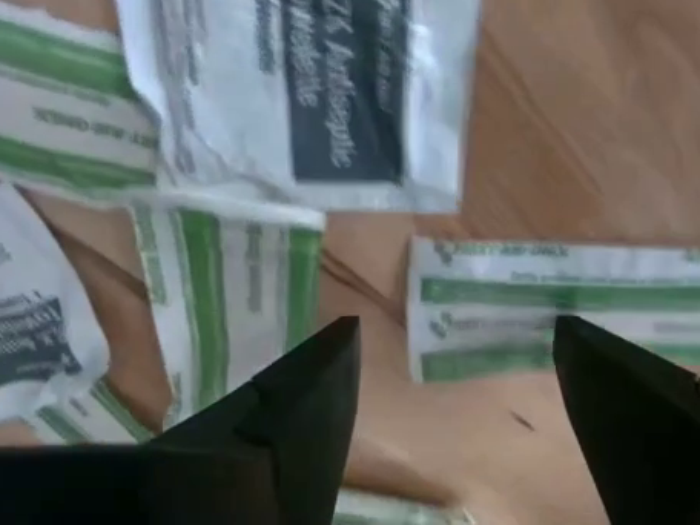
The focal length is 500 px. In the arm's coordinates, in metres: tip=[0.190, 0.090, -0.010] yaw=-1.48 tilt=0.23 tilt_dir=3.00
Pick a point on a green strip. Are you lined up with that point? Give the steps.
Green strip: pixel (616, 301)
Spot straight below the gripper: (466, 312)
Offset right in the image ≈ 0.034 m
Offset up in the image ≈ 0.003 m
Image right, in the arm's axes = (cos(yaw), sin(yaw)) = (cos(-1.48), sin(-1.48)) = (0.091, -0.996)
Image up, in the arm's axes = (-sin(yaw), cos(yaw)) = (0.996, 0.091)
Move = offset right × image right + offset up × image up = 0.034 × (0.091, -0.996) + 0.003 × (0.996, 0.091) = (0.006, -0.034) m
Goal = tip + move = (0.190, 0.090) + (0.006, -0.034) = (0.196, 0.056) m
Length of the move = √(0.006² + (-0.034)²) = 0.035 m
Lined up (within 0.02 m)? 0.035 ≥ 0.02, so no
